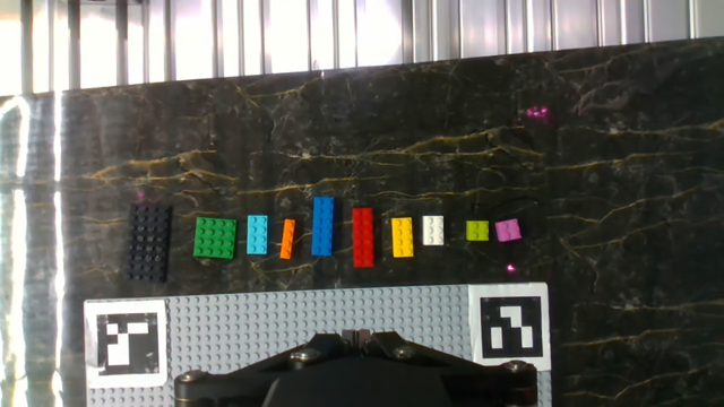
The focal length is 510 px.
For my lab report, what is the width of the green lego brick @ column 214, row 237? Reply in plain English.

The true width of the green lego brick @ column 214, row 237 is 3.2cm.

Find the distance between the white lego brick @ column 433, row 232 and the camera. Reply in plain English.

Relative to the camera, the white lego brick @ column 433, row 232 sits at a depth of 41.5cm.

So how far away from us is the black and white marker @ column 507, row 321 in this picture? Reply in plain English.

Relative to the camera, the black and white marker @ column 507, row 321 sits at a depth of 42.1cm.

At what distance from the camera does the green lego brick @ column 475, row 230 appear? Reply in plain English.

The green lego brick @ column 475, row 230 lies at roughly 41.6cm from the camera.

